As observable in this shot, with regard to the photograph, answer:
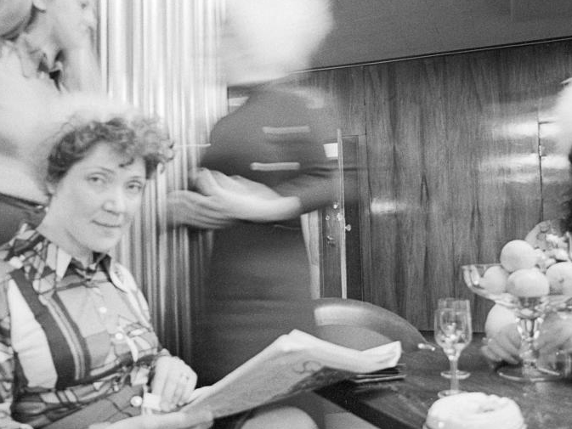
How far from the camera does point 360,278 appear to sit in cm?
479

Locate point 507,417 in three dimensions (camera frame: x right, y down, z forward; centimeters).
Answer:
(31, 28, 84)

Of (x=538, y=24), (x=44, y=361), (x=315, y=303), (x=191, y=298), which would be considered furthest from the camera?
(x=538, y=24)

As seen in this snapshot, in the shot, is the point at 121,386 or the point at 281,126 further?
the point at 281,126

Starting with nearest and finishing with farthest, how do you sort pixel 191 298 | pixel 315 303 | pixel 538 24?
pixel 191 298
pixel 315 303
pixel 538 24

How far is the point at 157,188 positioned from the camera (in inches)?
34.3

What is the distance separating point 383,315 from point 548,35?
3.55 m

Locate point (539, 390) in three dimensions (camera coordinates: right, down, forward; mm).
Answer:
(461, 320, 1107)

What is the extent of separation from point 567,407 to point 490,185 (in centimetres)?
391

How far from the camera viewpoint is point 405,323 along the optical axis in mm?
1852

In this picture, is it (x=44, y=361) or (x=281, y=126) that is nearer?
(x=44, y=361)

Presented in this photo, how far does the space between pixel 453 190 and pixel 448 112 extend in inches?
24.1

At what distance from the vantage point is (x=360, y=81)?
4878mm

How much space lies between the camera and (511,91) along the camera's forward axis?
15.3 ft

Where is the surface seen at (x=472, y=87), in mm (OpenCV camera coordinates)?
(1446, -980, 4712)

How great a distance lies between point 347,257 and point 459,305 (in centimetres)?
370

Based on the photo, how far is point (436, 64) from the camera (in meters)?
4.75

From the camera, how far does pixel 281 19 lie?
957 mm

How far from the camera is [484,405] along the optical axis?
0.86m

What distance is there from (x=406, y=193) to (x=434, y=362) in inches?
141

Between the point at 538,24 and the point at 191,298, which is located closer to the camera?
the point at 191,298

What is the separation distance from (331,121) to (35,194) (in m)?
0.60

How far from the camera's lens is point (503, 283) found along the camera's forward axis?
1.19m
